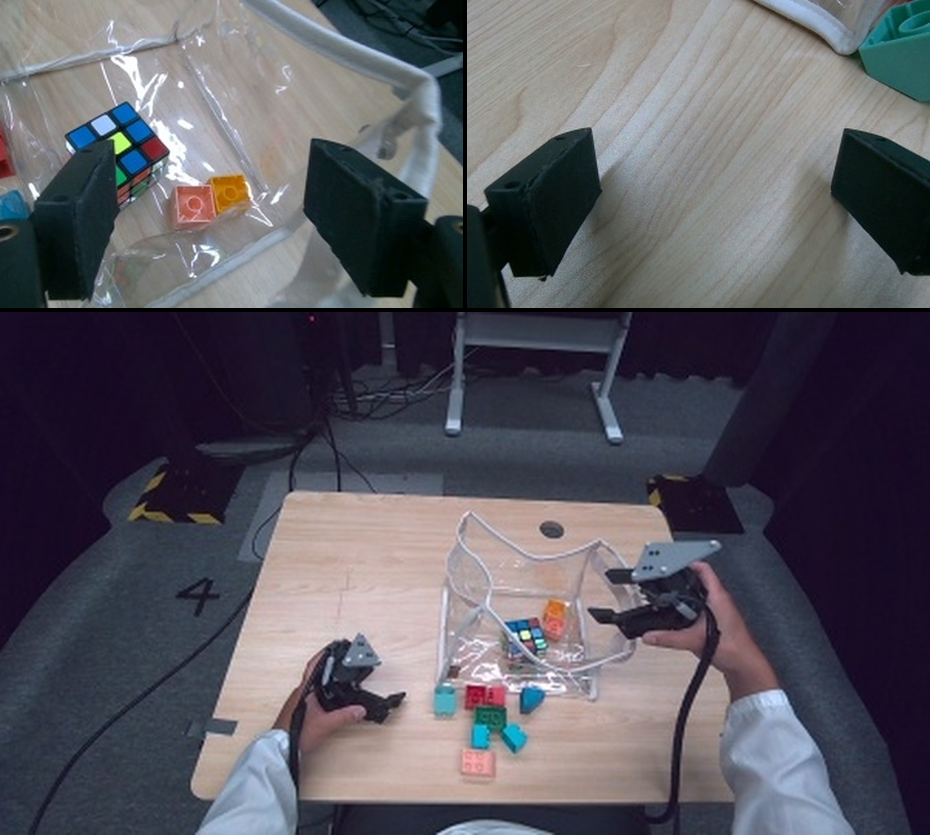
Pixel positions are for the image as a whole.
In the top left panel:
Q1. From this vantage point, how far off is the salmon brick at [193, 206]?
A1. approx. 27 cm

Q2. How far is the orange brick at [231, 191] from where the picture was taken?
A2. approx. 29 cm

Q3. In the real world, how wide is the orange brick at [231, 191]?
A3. approx. 3 cm

